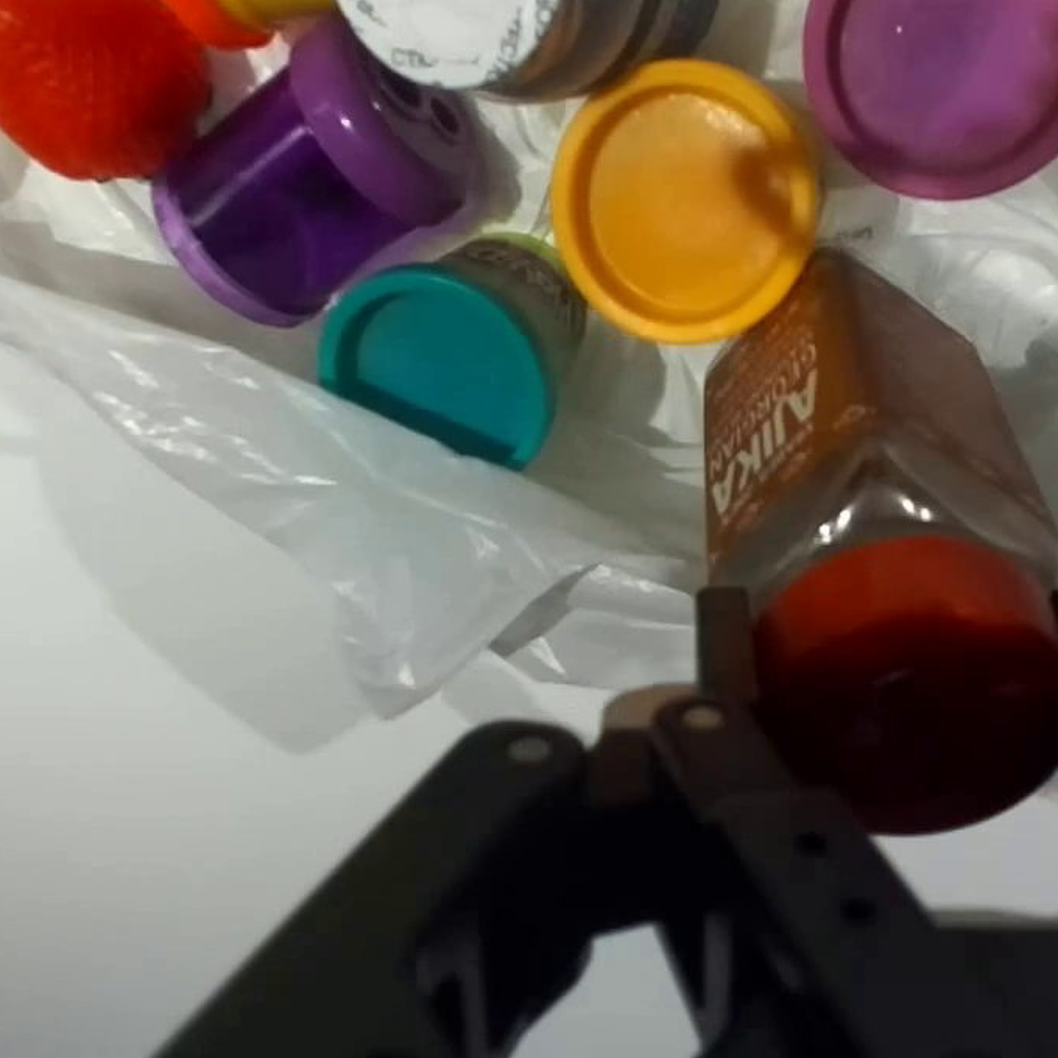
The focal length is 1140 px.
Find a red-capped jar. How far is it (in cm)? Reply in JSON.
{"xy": [887, 546], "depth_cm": 15.3}
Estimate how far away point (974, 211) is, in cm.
24.9
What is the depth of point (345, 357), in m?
0.240
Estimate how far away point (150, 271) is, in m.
0.282
